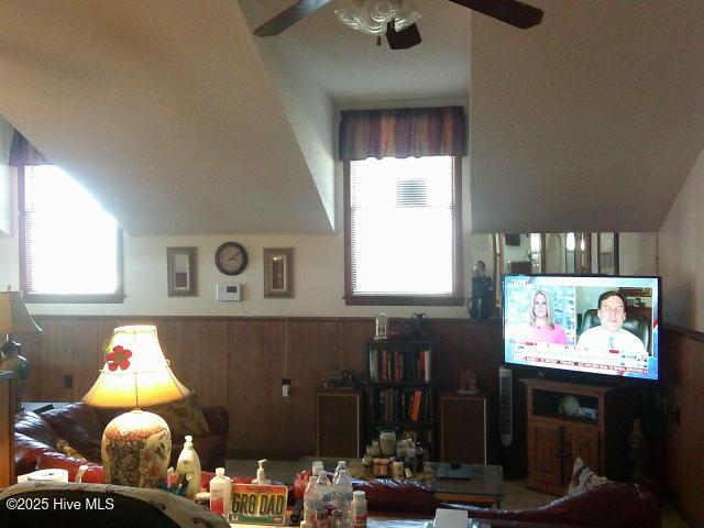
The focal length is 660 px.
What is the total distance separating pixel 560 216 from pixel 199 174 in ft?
9.05

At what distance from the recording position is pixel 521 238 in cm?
533

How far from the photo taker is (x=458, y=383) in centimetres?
549

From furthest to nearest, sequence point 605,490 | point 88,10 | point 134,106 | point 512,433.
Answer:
point 512,433, point 134,106, point 88,10, point 605,490

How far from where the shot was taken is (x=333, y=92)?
216 inches

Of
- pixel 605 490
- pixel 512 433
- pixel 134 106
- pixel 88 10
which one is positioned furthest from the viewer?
pixel 512 433

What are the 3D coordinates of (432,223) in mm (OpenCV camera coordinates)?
(683, -339, 5617)

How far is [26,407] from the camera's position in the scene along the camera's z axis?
179 inches

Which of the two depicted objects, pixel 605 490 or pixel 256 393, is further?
pixel 256 393

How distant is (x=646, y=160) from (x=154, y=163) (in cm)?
343

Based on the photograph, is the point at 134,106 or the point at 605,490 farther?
the point at 134,106

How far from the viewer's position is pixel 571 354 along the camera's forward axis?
4.73 metres

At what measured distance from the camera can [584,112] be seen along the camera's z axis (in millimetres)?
4000

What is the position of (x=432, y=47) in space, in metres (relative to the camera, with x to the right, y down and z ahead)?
(0.54, -1.45, 4.46)

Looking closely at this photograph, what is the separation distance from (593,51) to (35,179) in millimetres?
4937

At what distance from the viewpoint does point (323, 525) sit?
6.73 feet

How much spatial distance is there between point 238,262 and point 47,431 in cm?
234

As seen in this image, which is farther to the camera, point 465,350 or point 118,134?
point 465,350

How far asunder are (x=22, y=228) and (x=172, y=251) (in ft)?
4.81

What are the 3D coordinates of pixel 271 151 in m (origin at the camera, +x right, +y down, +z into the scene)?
(-0.57, -0.79, 4.67)

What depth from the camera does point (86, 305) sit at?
611 centimetres

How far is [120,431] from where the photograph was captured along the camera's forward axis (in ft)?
7.54

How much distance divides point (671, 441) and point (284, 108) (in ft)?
11.1
